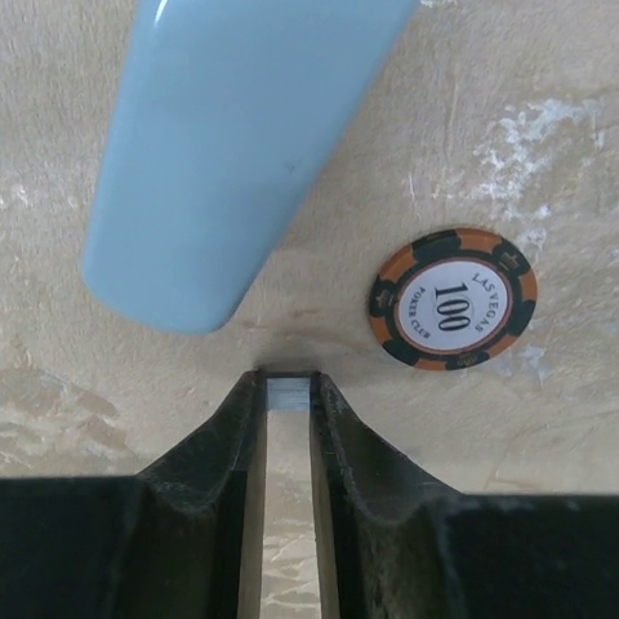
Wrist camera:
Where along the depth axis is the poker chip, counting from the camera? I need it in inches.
5.3 inches
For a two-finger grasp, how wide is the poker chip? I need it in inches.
1.5 inches
